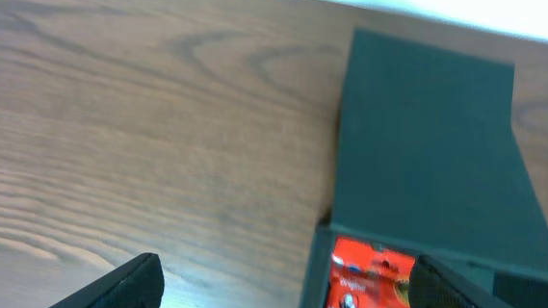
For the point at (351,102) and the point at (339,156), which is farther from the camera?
The point at (351,102).
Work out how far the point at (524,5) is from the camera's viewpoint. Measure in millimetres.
346 millimeters.
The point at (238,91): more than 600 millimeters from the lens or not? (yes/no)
No.
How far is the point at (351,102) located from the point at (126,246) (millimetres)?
285 millimeters.
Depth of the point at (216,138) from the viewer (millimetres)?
351 millimeters.
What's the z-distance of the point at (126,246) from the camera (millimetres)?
325 millimeters.
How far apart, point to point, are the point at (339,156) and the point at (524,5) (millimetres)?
284 millimeters.
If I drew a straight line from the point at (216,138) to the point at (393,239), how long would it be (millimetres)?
209 millimeters.
